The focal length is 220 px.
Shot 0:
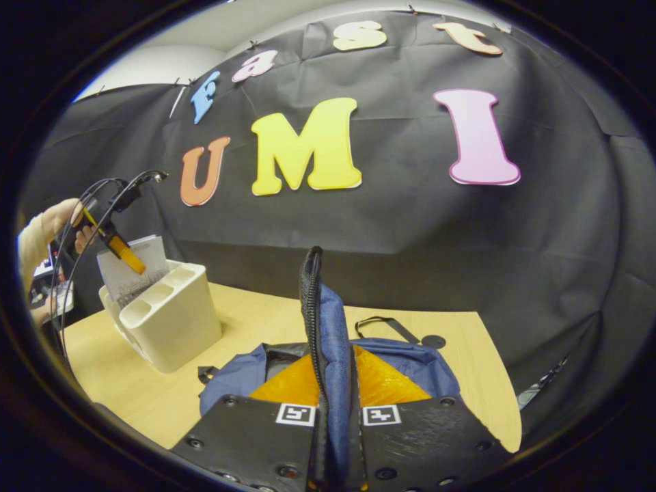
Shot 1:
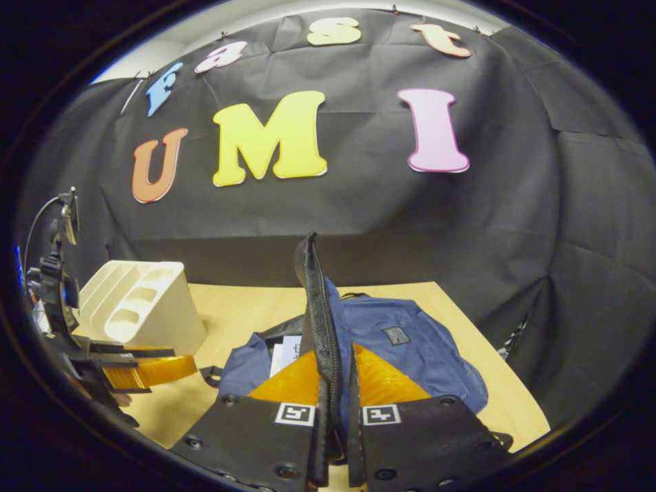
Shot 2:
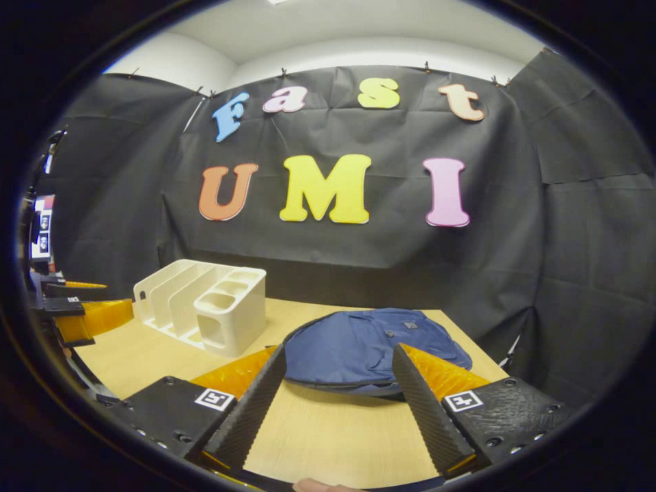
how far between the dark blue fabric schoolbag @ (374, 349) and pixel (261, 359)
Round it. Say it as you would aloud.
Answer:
thirty-three centimetres
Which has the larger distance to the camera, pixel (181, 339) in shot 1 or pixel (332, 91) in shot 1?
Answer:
pixel (332, 91) in shot 1
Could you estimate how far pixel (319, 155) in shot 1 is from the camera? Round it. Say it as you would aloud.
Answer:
fifty-three centimetres
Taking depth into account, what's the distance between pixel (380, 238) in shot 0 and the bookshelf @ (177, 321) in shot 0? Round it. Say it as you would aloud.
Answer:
forty-nine centimetres
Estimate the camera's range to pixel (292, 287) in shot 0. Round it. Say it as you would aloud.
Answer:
sixty-five centimetres
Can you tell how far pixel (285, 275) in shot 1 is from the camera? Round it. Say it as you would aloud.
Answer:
sixty-three centimetres
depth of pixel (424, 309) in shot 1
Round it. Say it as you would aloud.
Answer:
forty-nine centimetres
